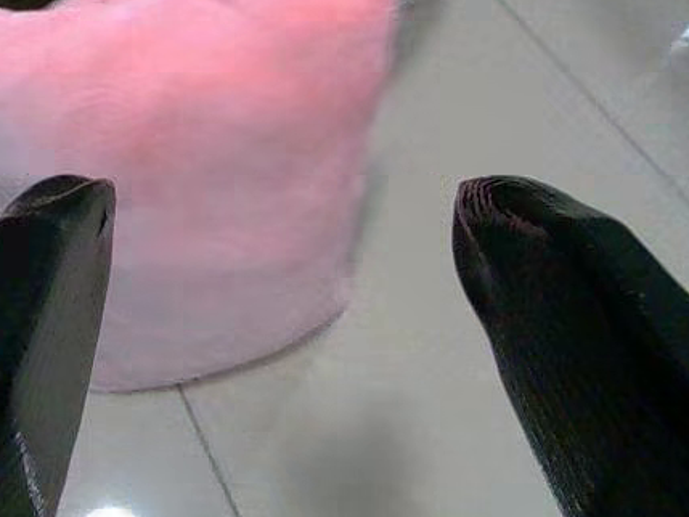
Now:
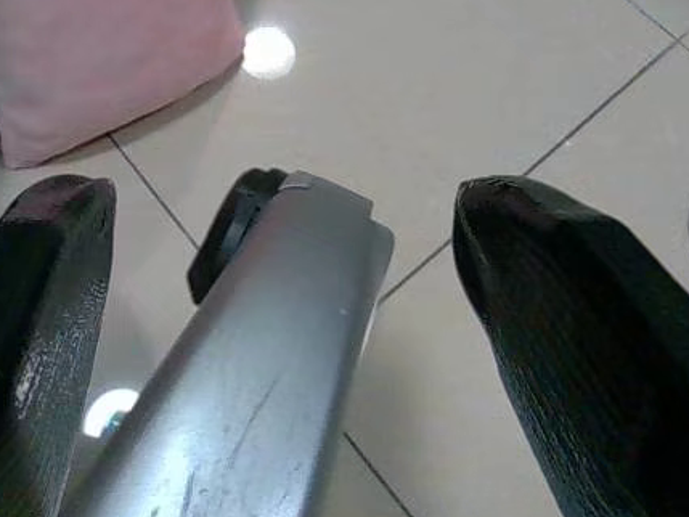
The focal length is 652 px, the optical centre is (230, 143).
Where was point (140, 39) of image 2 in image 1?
[225, 323]
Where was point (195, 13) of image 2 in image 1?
[293, 300]
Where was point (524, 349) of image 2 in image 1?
on the gripper
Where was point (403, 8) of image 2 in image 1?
hidden
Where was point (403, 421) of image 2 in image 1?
out of view
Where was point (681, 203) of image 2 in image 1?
out of view
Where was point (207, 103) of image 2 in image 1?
[286, 367]
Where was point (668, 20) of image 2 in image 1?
out of view
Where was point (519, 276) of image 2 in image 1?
on the gripper
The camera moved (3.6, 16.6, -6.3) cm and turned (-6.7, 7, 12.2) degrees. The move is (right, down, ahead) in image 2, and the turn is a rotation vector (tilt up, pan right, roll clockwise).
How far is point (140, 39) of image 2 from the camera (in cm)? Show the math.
In image 1: (225, 323)
Lens distortion: small
With the camera's turn undone = (225, 323) rotated by (6.7, -7, -12.2) degrees = (176, 250)
Parallax in y = 250 − 39 = 211 px
Pixels from centre = 250 − 143 = 107 px
Depth = (focal length × move down − pixels from centre × move ahead) ÷ parallax = (652 × 16.6 − 107 × (-6.3)) ÷ 211 = (10823.2 − (-674.1)) ÷ 211 = 11497.3 ÷ 211 = 54.5 cm
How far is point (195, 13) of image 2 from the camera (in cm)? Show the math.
In image 1: (293, 300)
Lens distortion: small
With the camera's turn undone = (293, 300) rotated by (6.7, -7, -12.2) degrees = (236, 213)
Parallax in y = 213 − 13 = 200 px
Pixels from centre = 213 − 143 = 70 px
Depth = (focal length × move down − pixels from centre × move ahead) ÷ parallax = (652 × 16.6 − 70 × (-6.3)) ÷ 200 = (10823.2 − (-441)) ÷ 200 = 11264.2 ÷ 200 = 56.3 cm
